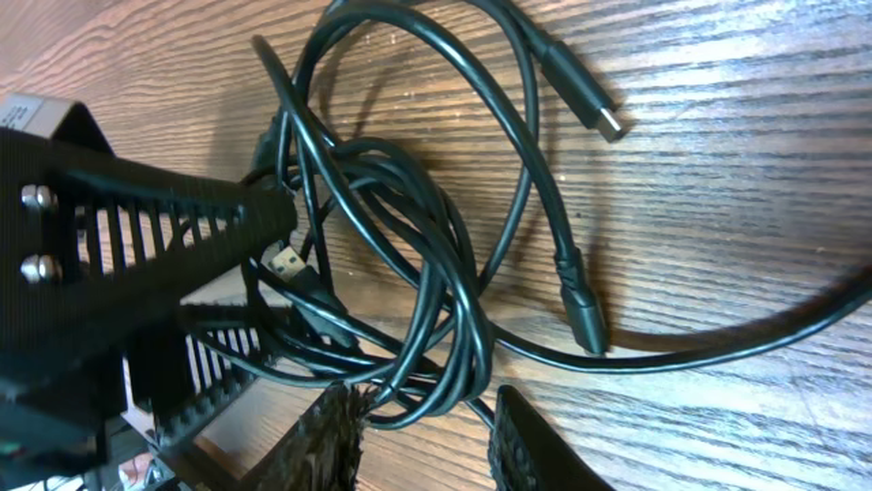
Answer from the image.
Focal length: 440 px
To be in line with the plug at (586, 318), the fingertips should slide 4.5 centimetres right.
